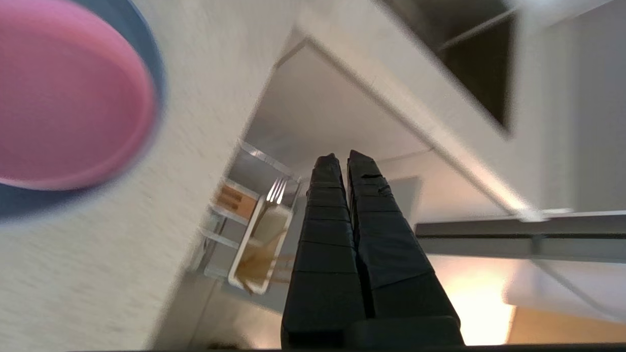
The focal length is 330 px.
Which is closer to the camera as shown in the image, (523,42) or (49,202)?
(49,202)

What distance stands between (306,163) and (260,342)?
74.9 cm

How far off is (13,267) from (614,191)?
2.674ft

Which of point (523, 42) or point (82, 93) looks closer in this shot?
point (82, 93)

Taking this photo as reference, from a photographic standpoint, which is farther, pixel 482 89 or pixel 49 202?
pixel 482 89

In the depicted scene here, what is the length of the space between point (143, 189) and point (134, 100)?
2.75 inches

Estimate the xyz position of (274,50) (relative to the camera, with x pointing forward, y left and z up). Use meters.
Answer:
(0.361, 0.042, 0.137)

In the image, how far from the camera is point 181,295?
1.05 metres

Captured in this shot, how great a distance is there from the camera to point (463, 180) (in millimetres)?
674

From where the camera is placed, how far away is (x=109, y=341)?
234mm

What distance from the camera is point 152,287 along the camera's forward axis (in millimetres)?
256

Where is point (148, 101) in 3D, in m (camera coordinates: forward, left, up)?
(0.257, 0.128, 0.058)

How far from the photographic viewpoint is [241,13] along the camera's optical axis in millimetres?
341

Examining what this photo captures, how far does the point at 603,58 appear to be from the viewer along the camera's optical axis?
0.69 m

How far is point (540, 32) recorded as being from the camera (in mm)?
843

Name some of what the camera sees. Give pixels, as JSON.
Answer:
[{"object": "bowl", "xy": [60, 88]}, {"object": "box", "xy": [241, 256]}, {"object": "fork", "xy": [276, 190]}]

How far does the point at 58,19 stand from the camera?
0.774ft

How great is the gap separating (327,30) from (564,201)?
0.58 m
